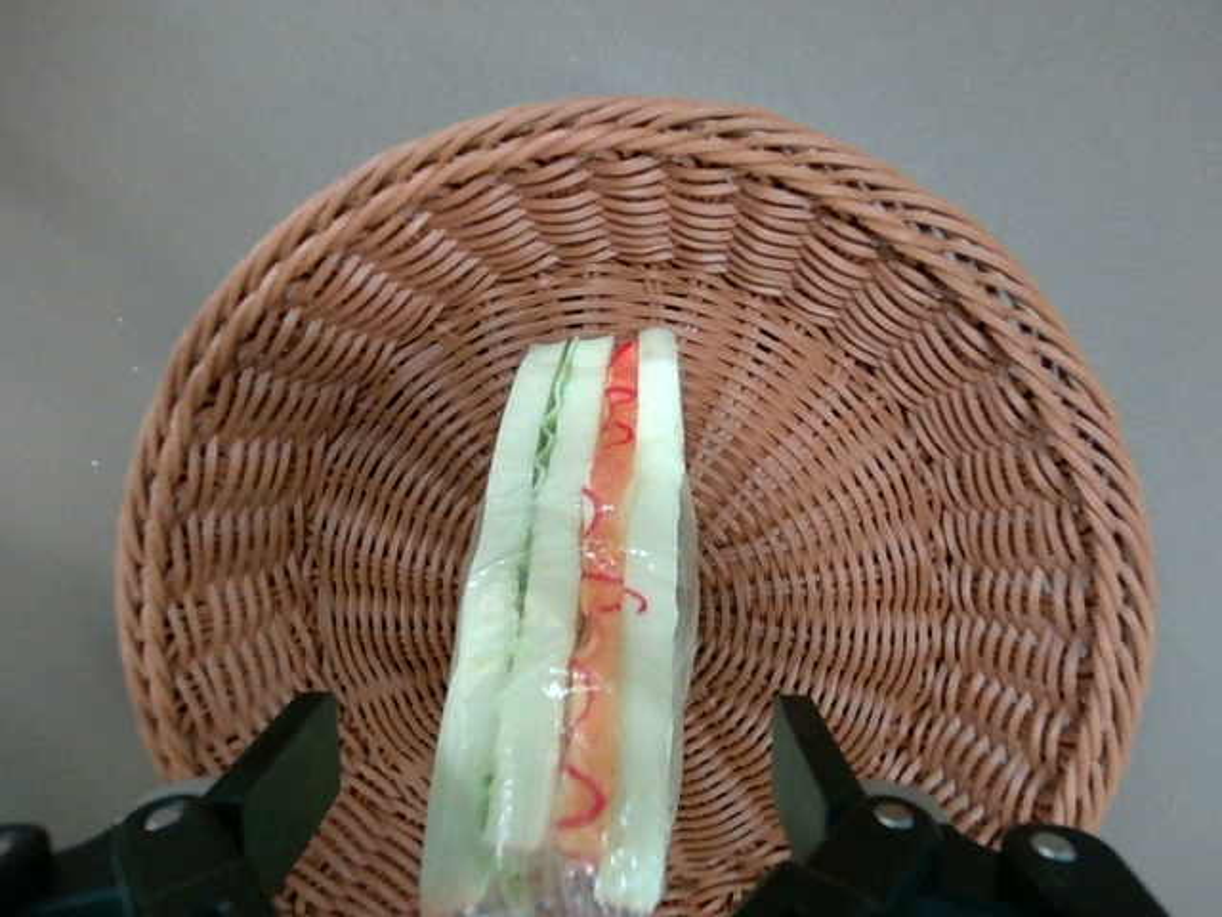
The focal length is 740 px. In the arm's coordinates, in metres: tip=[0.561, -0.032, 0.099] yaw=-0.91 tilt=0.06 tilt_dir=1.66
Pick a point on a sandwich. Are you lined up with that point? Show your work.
Sandwich: pixel (573, 650)
Going straight down, the gripper lands at: (561, 705)
Offset right in the image ~ 0.003 m
Offset up in the image ~ 0.014 m
Image right, in the arm's axes = (cos(yaw), sin(yaw)) = (cos(-0.91), sin(-0.91)) = (0.614, -0.790)
Image up, in the arm's axes = (-sin(yaw), cos(yaw)) = (0.790, 0.614)
Move = offset right * image right + offset up * image up = 0.003 * (0.614, -0.790) + 0.014 * (0.790, 0.614) = (0.013, 0.006) m
New position = tip + move = (0.561, -0.032) + (0.013, 0.006) = (0.574, -0.026) m
Distance to move = sqrt(0.013**2 + 0.006**2) = 0.014 m
Lined up (within 0.02 m)? 0.014 < 0.02, so yes
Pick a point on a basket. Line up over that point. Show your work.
Basket: pixel (898, 480)
Going straight down, the gripper lands at: (561, 705)
Offset right in the image ~ 0.099 m
Offset up in the image ~ 0.037 m
Image right, in the arm's axes = (cos(yaw), sin(yaw)) = (cos(-0.91), sin(-0.91)) = (0.614, -0.790)
Image up, in the arm's axes = (-sin(yaw), cos(yaw)) = (0.790, 0.614)
Move = offset right * image right + offset up * image up = 0.099 * (0.614, -0.790) + 0.037 * (0.790, 0.614) = (0.090, -0.055) m
New position = tip + move = (0.561, -0.032) + (0.090, -0.055) = (0.651, -0.087) m
Distance to move = sqrt(0.090**2 + (-0.055)**2) = 0.105 m
Already lined up (within 0.02 m)? 0.105 >= 0.02, so no
